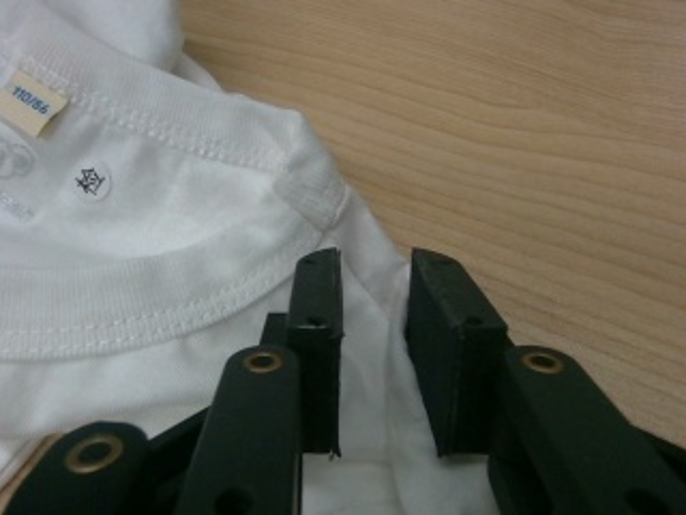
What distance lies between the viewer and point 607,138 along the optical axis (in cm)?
14.7

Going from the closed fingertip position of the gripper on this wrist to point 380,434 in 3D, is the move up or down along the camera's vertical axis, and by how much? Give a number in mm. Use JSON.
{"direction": "down", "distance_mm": 25}

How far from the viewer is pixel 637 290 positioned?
0.121m

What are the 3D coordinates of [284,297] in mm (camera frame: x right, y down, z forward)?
(-13, 9, 104)

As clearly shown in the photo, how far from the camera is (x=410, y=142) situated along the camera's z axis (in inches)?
5.91

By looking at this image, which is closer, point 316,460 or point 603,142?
point 316,460

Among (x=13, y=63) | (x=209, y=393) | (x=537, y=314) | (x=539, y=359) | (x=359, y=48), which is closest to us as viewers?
(x=539, y=359)

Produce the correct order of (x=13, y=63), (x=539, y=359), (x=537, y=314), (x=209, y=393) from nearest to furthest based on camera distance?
(x=539, y=359), (x=209, y=393), (x=537, y=314), (x=13, y=63)

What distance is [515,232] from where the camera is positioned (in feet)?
0.430

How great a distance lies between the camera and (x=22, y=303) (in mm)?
101

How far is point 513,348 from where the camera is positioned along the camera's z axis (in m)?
0.074

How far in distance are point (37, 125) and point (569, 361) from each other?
14.7cm

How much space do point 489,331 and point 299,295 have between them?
1.27 inches

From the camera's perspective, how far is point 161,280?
10.6 cm

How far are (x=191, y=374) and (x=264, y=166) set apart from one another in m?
0.060

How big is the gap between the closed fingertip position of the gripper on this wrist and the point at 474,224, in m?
0.041

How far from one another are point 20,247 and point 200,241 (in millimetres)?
48

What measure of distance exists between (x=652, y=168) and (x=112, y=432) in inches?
6.11

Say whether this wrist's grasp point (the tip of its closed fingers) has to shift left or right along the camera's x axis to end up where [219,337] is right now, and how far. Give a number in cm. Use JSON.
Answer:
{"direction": "left", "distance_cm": 3.3}

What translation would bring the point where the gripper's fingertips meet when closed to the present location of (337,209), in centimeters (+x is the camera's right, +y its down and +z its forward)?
(-0.8, -2.1, 0.5)

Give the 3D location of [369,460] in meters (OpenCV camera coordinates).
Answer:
(0.005, 0.037, 0.085)

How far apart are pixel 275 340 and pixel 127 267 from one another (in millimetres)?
51

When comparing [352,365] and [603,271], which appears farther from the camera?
[603,271]

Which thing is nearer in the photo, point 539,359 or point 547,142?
point 539,359

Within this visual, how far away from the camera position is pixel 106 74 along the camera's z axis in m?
0.132

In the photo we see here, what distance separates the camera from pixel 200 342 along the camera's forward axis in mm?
98

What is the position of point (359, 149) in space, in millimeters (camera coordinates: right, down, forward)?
(5, -35, 150)
